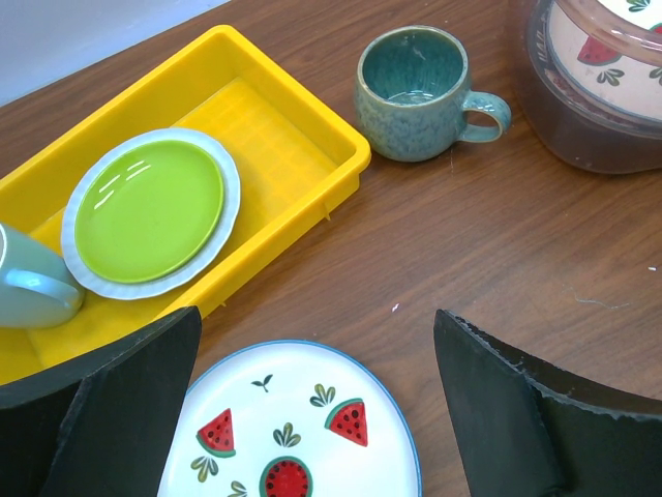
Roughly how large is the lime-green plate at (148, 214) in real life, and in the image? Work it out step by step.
Actual span ≈ 14.8 cm
Opposite edges: (91, 269), (207, 154)
Span in the image = √((207 − 91)² + (269 − 154)²) = 163 px
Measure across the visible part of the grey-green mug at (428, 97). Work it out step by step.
Actual span ≈ 11.2 cm
Opposite edges: (408, 27), (443, 150)
Span in the image = √((443 − 408)² + (150 − 27)²) = 128 px
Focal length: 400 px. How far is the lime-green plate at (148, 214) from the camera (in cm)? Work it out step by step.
Depth = focal length × actual span ÷ span in the image = 400 × 14.8 ÷ 163 = 36.3 cm
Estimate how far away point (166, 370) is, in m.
0.118
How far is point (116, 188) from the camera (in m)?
0.396
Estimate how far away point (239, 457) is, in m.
0.315
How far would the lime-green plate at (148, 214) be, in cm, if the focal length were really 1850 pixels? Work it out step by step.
Depth = focal length × actual span ÷ span in the image = 1850 × 14.8 ÷ 163 = 168.0 cm
